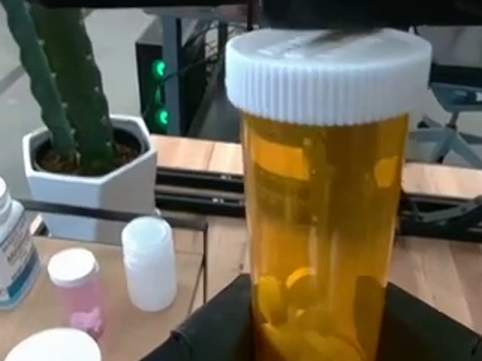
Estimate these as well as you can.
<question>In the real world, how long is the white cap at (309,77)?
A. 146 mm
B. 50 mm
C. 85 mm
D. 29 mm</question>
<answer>D</answer>
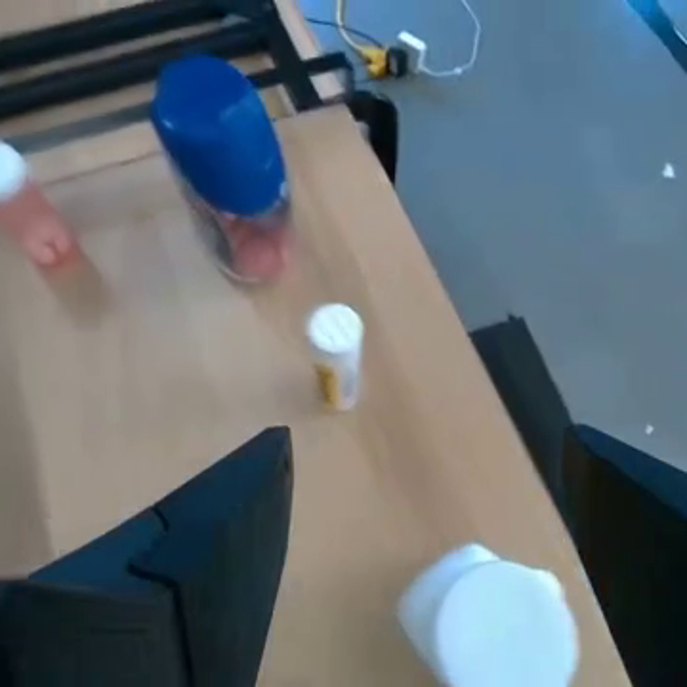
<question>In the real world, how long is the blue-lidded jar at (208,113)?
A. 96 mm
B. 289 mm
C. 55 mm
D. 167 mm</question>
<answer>A</answer>
